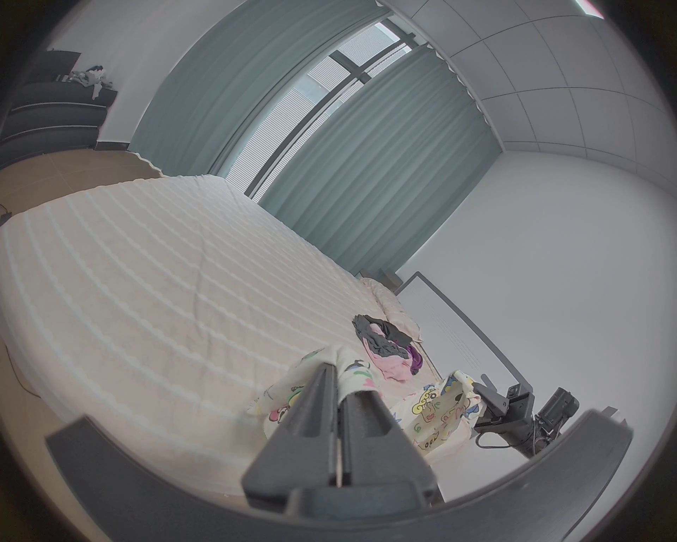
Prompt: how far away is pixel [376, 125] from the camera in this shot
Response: 1.40 m

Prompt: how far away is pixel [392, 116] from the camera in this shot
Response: 1.38 m

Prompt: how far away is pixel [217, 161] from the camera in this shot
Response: 1.30 m

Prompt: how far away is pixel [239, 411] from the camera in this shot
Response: 0.25 m

